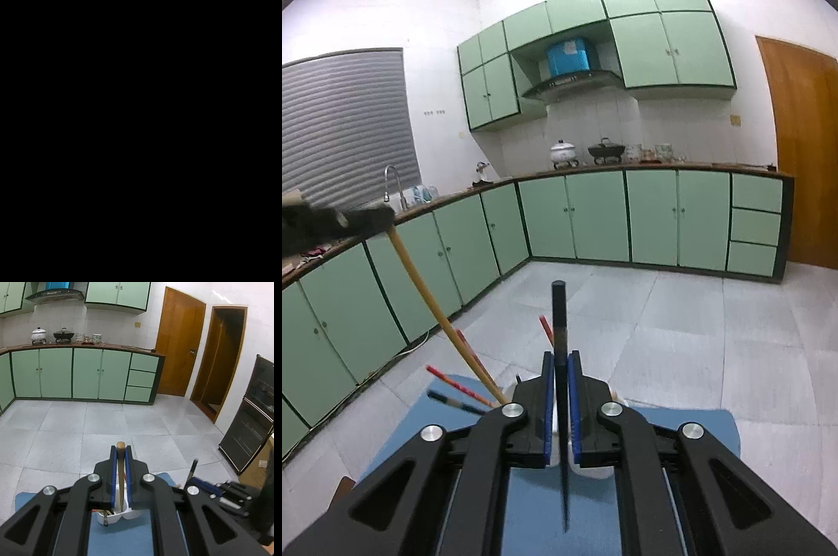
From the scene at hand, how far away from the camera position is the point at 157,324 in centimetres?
201.2

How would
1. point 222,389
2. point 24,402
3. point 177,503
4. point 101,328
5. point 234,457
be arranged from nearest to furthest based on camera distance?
point 177,503 < point 234,457 < point 24,402 < point 101,328 < point 222,389

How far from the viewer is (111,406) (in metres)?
1.991

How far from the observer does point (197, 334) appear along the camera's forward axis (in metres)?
2.242

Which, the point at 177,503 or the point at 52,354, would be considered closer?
the point at 177,503

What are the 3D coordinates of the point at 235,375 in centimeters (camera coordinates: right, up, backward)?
(151.2, 63.5, -172.4)

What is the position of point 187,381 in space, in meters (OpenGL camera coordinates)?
(1.044, 0.766, -2.771)

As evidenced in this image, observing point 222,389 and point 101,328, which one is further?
point 222,389

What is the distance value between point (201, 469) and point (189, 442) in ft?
1.358

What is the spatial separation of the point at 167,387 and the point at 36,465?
2.514 m

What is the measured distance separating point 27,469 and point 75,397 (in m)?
1.239

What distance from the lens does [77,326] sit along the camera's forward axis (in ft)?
5.720

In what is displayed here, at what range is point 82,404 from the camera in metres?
1.875

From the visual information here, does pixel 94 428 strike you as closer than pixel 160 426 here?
Yes

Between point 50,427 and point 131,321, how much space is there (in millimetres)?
1943

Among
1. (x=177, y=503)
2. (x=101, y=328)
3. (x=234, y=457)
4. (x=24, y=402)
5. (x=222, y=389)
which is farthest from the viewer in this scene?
(x=222, y=389)

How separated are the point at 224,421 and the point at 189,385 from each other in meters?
1.156

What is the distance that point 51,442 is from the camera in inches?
46.38

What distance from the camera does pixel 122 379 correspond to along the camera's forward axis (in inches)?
73.98

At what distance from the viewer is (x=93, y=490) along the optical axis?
70 mm

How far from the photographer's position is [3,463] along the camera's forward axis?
0.780m

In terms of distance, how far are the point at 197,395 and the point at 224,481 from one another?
6.676ft

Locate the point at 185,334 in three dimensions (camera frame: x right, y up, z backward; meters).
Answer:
(0.925, 1.523, -2.199)
